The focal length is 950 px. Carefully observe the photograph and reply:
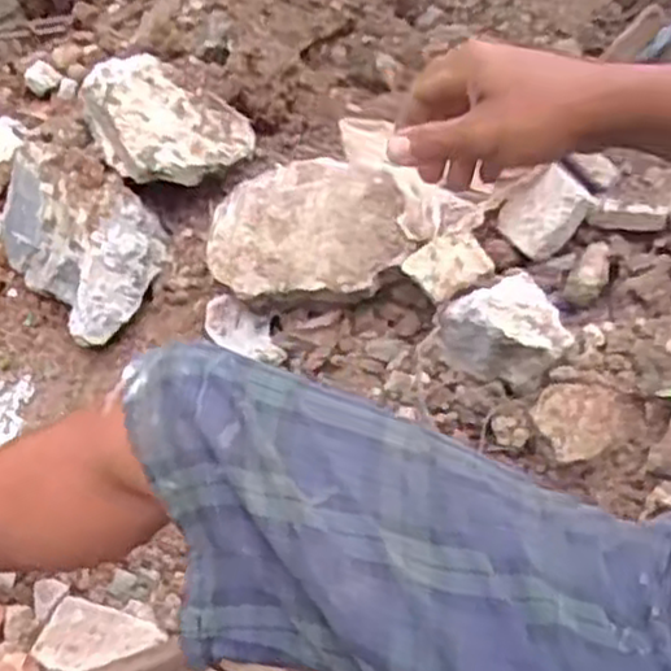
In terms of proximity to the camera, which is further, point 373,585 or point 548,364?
point 548,364

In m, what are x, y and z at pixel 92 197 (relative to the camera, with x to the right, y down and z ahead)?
(-0.249, -0.141, 0.964)

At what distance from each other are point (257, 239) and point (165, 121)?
18.2 cm

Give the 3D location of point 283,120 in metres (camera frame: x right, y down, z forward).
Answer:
(-0.057, -0.234, 1.031)

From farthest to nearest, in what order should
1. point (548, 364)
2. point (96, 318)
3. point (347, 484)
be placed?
point (96, 318) > point (548, 364) > point (347, 484)

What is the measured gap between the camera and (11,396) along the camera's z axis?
1015mm

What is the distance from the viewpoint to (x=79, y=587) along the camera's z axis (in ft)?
2.841

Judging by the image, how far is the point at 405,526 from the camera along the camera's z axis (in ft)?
1.786

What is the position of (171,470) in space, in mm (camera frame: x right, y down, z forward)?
(-107, 88, 617)

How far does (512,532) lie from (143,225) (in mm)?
587

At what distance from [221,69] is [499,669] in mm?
744

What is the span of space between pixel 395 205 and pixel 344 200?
5.0 cm

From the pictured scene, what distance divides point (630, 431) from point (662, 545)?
0.264m

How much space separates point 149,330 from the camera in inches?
39.40

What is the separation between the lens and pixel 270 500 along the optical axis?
55.7cm

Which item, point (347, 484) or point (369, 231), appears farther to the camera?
point (369, 231)

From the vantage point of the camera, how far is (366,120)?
984 mm

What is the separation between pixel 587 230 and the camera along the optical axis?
0.935 metres

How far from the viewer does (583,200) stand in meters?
0.911

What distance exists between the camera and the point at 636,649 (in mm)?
488

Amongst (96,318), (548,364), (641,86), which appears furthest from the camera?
(96,318)

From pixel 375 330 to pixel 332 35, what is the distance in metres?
0.350

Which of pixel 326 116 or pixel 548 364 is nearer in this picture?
pixel 548 364
